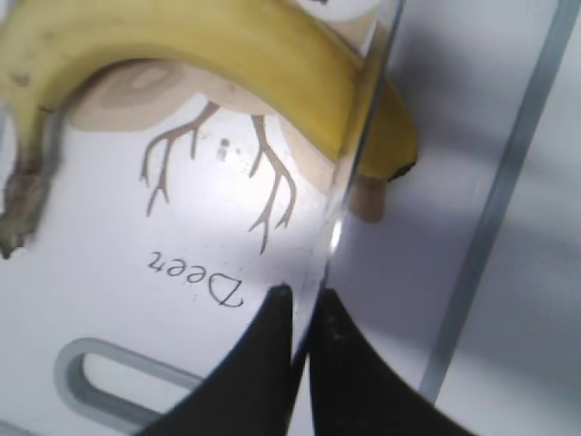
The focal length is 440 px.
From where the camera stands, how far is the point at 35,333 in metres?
0.215

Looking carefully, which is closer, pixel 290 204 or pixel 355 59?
pixel 355 59

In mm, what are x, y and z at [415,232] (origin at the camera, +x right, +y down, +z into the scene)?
(50, 12, 184)

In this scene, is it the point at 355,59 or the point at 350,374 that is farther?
the point at 355,59

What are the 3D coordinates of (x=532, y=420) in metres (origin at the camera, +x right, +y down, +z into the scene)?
(0.102, 0.092, 0.191)

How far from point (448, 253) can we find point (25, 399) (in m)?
0.213

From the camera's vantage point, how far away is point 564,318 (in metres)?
0.184

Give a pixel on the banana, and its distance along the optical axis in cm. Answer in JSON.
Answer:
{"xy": [227, 51], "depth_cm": 15.6}

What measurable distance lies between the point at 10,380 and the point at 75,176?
0.109m

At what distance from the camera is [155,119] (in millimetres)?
191

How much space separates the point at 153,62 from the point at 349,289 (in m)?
0.126

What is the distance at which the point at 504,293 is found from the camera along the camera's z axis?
0.187 meters

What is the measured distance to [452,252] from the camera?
0.184 m

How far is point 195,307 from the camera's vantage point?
0.201m

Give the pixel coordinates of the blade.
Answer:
(357, 153)

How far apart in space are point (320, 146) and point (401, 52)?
50 millimetres

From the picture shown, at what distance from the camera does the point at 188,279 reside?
200mm

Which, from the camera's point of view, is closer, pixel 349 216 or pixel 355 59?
pixel 355 59

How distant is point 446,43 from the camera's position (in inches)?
6.77
